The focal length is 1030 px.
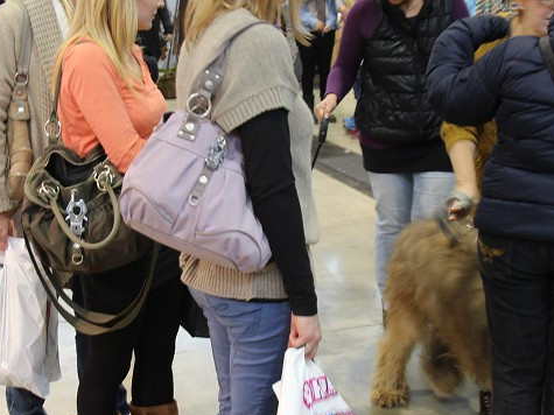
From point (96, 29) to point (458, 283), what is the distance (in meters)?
1.30

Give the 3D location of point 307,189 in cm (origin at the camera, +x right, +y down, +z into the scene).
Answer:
(6, -4, 213)

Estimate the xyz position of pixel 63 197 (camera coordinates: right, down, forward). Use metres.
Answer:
(-0.49, -0.02, 2.33)

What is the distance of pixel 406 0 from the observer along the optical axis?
3414 mm

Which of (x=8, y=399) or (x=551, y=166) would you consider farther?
(x=8, y=399)

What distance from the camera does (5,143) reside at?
2638 mm

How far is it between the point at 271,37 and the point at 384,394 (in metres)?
1.79

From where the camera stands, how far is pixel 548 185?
7.97 feet

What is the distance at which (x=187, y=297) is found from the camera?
105 inches

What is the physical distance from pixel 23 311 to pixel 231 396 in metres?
0.77

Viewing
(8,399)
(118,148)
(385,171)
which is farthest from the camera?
(385,171)

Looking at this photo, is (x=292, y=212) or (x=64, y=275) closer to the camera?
(x=292, y=212)

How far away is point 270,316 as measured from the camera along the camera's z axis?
2.06m

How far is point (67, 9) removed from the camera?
2.62 m

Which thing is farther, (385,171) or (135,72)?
(385,171)

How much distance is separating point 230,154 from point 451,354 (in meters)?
1.47

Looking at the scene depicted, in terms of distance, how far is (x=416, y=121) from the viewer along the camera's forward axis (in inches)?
134

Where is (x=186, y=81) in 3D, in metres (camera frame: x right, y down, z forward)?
(-0.18, -0.25, 2.00)

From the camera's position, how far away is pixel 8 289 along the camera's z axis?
8.75 ft

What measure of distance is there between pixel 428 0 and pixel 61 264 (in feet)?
5.40

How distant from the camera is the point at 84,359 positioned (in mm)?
2892

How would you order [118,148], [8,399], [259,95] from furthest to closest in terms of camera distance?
[8,399], [118,148], [259,95]

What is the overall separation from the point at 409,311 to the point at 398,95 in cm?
72
